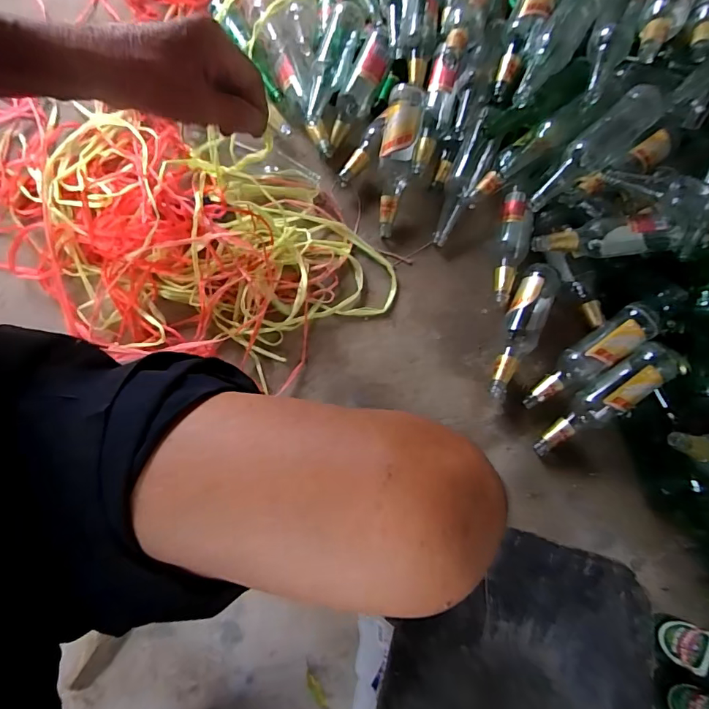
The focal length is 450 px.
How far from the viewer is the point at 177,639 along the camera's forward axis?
25.83 inches

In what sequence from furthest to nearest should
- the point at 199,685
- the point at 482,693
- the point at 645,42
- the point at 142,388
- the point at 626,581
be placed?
the point at 645,42, the point at 199,685, the point at 626,581, the point at 482,693, the point at 142,388

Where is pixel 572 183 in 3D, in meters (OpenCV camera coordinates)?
(0.383, -0.301, 0.789)

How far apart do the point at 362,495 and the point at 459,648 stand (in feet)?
1.28

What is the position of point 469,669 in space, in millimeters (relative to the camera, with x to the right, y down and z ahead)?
(127, 348, 497)

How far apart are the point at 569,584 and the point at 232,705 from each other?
503 mm

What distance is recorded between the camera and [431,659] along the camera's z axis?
19.60 inches

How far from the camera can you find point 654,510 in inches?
31.51

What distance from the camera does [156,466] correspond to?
10.08 inches

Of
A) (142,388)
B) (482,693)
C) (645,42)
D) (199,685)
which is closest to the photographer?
(142,388)

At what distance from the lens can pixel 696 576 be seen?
0.80 m

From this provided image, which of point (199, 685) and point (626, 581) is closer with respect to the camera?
point (626, 581)

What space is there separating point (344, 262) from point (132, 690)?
742 millimetres

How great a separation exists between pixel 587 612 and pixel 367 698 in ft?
1.06

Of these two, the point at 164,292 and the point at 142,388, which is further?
the point at 164,292

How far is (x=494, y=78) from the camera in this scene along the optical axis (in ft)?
2.77

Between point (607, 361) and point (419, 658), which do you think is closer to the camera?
point (419, 658)

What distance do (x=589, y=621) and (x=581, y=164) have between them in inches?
27.21

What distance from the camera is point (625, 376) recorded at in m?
0.76

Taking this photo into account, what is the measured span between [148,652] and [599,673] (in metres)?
0.60

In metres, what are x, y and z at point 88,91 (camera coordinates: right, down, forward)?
(-0.191, -0.188, 0.323)

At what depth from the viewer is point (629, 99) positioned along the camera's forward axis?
2.480 ft

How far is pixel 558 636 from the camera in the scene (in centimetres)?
52.3
